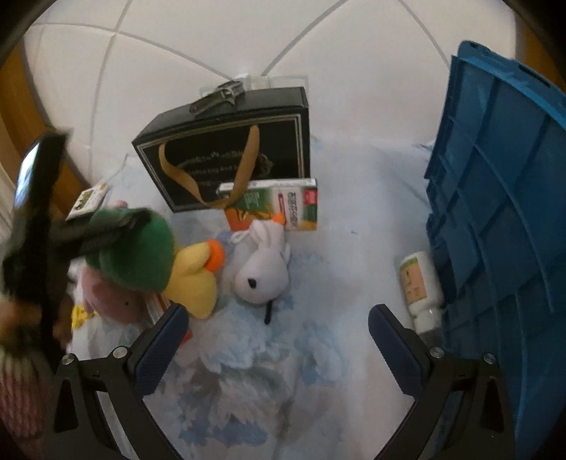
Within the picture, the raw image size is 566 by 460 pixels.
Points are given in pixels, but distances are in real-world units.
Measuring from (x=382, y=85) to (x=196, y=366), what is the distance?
24.82 inches

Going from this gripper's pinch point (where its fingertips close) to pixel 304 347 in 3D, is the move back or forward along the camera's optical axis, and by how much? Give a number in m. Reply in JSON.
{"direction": "forward", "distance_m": 0.114}

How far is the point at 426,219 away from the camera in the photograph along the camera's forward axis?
0.327m

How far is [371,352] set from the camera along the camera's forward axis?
22.7 cm

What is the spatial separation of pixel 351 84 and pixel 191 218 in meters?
0.447

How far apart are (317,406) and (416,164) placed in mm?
513

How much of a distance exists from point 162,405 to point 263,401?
0.146 m

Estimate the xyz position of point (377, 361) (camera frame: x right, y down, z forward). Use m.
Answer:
(0.121, 0.147, 0.219)

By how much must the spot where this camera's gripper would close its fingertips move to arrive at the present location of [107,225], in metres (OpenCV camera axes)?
(-0.133, -0.049, 0.002)

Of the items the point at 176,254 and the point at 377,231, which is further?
the point at 377,231

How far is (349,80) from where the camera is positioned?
0.367 m

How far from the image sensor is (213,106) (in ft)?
0.877

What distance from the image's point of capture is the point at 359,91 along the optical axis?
1.263 feet

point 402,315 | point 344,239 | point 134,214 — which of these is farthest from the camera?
point 344,239

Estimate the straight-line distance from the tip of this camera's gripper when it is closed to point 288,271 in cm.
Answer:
17.8

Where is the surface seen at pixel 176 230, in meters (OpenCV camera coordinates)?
(-0.191, -0.020, 0.378)

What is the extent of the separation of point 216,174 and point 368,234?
25.7 cm

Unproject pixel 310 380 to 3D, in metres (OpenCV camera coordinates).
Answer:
(0.038, 0.165, 0.219)

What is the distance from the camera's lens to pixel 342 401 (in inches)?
7.80

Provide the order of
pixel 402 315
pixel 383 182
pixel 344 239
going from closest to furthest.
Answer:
pixel 402 315 < pixel 344 239 < pixel 383 182

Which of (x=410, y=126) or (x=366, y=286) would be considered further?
(x=410, y=126)

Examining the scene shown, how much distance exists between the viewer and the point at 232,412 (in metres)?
0.202

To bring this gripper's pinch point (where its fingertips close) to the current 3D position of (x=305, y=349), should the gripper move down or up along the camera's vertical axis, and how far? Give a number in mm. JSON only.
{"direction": "down", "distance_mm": 96}

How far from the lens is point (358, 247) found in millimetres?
315

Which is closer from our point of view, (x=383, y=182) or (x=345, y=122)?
(x=383, y=182)

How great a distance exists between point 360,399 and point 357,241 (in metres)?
0.226

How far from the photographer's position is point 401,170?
1.335ft
